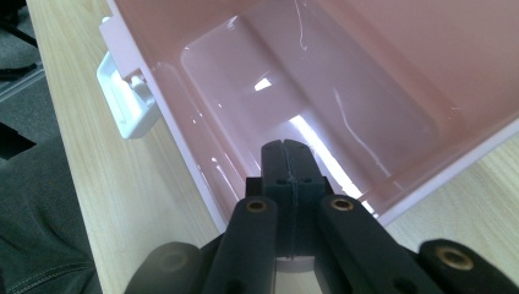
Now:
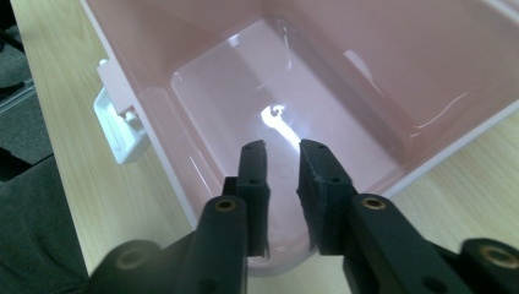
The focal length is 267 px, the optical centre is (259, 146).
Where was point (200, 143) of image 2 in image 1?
[212, 122]
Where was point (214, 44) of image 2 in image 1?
[230, 16]
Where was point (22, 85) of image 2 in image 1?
[34, 66]
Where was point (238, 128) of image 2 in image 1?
[253, 106]
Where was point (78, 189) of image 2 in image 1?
[84, 166]
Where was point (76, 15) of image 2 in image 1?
out of view
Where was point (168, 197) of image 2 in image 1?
[177, 178]
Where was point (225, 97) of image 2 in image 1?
[241, 73]
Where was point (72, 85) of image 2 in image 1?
[80, 58]
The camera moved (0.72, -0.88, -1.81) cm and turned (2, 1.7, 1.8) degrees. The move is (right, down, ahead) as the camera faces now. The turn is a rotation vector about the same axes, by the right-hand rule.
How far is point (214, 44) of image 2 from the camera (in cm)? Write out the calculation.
Same point in image 1: (230, 16)
Lens distortion: small
Without the rotation = (230, 16) rotated by (-2, -1.7, -1.8) degrees = (219, 28)
Shift in y = 28 - 44 = -16 px
Pixels from centre = 28 - 146 = -118 px
Depth = (focal length · move down - pixels from centre · move ahead) / shift = (267 · (-0.88) - (-118) · (-1.81)) / (-16) = (-234.96 - 213.58) / (-16) = -448.54 / (-16) = 28.0 cm
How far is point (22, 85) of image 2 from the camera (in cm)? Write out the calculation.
Same point in image 1: (34, 66)
Lens distortion: small
Without the rotation = (34, 66) rotated by (-2, -1.7, -1.8) degrees = (20, 81)
Shift in y = 81 - 85 = -4 px, too small to triangulate
Depth ≈ 115.9 cm
